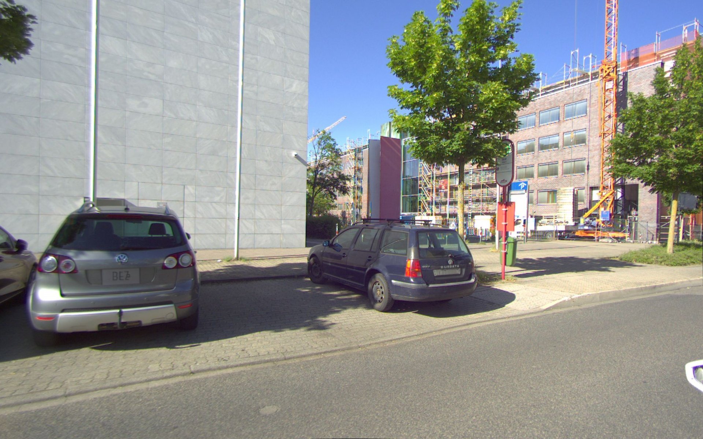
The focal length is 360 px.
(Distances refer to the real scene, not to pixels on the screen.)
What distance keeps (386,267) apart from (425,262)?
2.29ft

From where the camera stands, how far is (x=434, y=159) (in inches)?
382

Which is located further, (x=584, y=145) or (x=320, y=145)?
(x=320, y=145)

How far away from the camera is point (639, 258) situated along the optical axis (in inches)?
586

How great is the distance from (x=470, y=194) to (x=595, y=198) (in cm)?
1823

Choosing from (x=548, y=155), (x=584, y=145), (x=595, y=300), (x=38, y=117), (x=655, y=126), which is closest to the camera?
(x=595, y=300)

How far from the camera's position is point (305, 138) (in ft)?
53.0

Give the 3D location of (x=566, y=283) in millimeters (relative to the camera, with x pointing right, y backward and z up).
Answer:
(4911, -8325, -1358)

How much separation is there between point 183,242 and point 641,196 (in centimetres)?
4315

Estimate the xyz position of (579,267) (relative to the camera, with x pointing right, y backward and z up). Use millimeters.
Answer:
(7178, -11463, -1400)

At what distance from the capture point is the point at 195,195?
13.9 metres

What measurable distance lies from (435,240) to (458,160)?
9.18ft

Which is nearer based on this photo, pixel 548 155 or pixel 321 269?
pixel 321 269

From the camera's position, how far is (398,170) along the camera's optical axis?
2625 cm

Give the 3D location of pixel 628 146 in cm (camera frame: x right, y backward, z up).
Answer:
(1175, -1546, 314)

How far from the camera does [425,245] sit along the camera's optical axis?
22.3 feet

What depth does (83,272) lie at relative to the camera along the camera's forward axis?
3.78 metres

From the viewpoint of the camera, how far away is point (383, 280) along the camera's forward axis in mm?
6108

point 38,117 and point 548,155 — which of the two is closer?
point 38,117

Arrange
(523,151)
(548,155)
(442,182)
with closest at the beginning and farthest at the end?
1. (548,155)
2. (523,151)
3. (442,182)

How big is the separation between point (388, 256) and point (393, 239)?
0.58 m

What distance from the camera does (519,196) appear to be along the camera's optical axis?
26301 millimetres

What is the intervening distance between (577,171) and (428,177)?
2439cm
